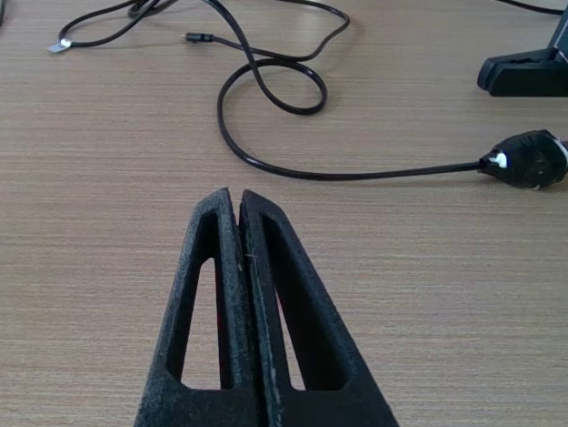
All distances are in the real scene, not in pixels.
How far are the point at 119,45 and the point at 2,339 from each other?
25.6 cm

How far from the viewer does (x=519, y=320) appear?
0.281 metres

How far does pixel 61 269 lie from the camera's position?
0.870 feet

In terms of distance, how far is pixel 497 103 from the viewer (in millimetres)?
413

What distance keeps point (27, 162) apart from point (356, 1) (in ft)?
1.028

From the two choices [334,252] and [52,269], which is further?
[334,252]

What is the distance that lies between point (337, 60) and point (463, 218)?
0.164 meters

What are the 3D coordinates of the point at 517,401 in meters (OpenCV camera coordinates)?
(0.091, 0.075, 0.249)

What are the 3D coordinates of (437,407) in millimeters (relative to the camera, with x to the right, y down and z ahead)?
(59, 76, 242)

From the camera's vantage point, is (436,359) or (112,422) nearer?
(112,422)

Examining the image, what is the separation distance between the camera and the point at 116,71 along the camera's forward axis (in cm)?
39.4

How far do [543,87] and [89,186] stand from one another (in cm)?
30.4

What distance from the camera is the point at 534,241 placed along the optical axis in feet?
1.049

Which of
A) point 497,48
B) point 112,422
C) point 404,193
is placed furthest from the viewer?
point 497,48

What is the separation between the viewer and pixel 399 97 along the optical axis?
1.328ft

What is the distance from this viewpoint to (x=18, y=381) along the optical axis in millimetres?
221

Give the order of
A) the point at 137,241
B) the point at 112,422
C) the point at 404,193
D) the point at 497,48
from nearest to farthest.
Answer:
the point at 112,422
the point at 137,241
the point at 404,193
the point at 497,48

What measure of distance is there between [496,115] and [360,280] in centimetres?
17.9

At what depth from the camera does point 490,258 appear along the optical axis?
1.010 ft

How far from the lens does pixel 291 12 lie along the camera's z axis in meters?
0.483

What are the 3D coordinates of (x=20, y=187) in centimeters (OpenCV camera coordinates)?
(-14.3, -1.5, 30.2)

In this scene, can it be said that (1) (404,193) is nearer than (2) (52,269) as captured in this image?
No

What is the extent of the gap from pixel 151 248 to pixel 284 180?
8.8 centimetres
